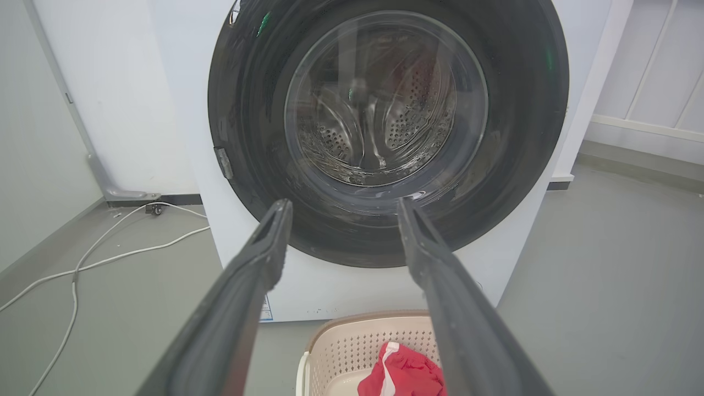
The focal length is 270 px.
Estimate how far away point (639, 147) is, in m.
1.448
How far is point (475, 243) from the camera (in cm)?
53.2
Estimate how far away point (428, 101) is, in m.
0.436
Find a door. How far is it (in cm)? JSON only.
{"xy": [528, 121], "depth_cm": 37.7}
